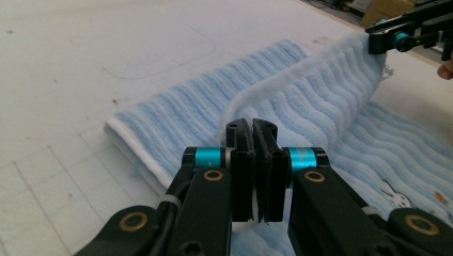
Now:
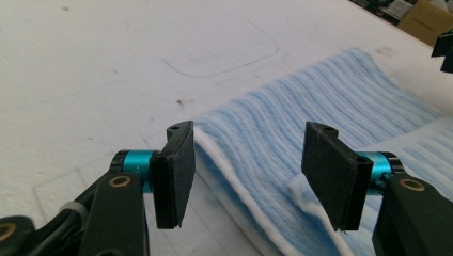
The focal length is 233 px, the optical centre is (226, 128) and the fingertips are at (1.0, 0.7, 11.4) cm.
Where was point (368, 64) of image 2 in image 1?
[295, 53]
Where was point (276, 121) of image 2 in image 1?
[194, 106]
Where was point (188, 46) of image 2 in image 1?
[128, 53]
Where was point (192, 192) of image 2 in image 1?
[119, 170]
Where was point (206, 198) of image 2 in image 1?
[130, 175]
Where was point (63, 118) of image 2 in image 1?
[3, 124]
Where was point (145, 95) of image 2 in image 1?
[83, 98]
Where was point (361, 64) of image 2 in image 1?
[289, 53]
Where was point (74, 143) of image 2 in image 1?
[12, 143]
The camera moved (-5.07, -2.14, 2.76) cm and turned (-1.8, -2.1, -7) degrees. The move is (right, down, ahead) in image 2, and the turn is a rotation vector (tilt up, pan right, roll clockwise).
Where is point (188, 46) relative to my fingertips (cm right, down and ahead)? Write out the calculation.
In image 1: (128, 53)
Lens distortion: small
With the camera's turn undone = (128, 53) rotated by (1.8, 2.1, 7) degrees = (147, 35)
Disparity in x = 147 − 188 = -41 px
Pixels from centre = 147 − 226 = -79 px
Depth = (focal length × move right − pixels from centre × move ahead) ÷ disparity = (233 × (-5.07) − (-79) × 2.76) ÷ (-41) = (-1181.31 − (-218.04)) ÷ (-41) = -963.27 ÷ (-41) = 23.5 cm
Right of the camera = (x − centre x) × depth ÷ focal length = (188 − 226) × 23.5 ÷ 233 = -3.8 cm
Down from the camera = (y − centre y) × depth ÷ focal length = (46 − 128) × 23.5 ÷ 233 = -8.3 cm
Offset = (right, down, depth) − fingertips = (-3.8, -8.3, 23.5) − (1.0, 0.7, 11.4) = (-4.8, -9.0, 12.1) cm
Between the fingers? no
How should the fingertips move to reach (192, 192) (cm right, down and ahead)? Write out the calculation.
In image 1: (119, 170)
Lens distortion: small
With the camera's turn undone = (119, 170) rotated by (1.8, 2.1, 7) degrees = (126, 149)
Disparity in x = 126 − 192 = -66 px
Pixels from centre = 126 − 226 = -100 px
Depth = (focal length × move right − pixels from centre × move ahead) ÷ disparity = (233 × (-5.07) − (-100) × 2.76) ÷ (-66) = (-1181.31 − (-276)) ÷ (-66) = -905.31 ÷ (-66) = 13.7 cm
Right of the camera = (x − centre x) × depth ÷ focal length = (192 − 226) × 13.7 ÷ 233 = -2.0 cm
Down from the camera = (y − centre y) × depth ÷ focal length = (192 − 128) × 13.7 ÷ 233 = 3.8 cm
Offset = (right, down, depth) − fingertips = (-2.0, 3.8, 13.7) − (1.0, 0.7, 11.4) = (-3.0, 3.1, 2.3) cm
Between the fingers? no
